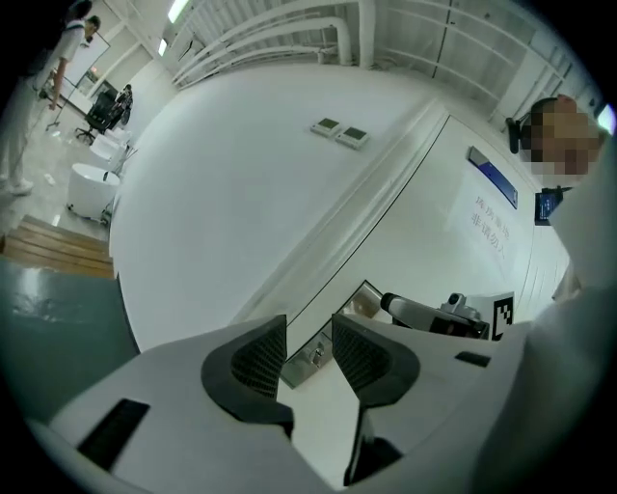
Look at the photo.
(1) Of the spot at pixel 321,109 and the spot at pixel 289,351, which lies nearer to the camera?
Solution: spot at pixel 289,351
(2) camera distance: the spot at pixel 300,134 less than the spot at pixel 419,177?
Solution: No
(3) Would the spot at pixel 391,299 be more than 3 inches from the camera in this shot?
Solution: Yes
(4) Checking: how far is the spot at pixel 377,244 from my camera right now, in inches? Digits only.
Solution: 13.0
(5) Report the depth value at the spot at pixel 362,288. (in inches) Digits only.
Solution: 12.3
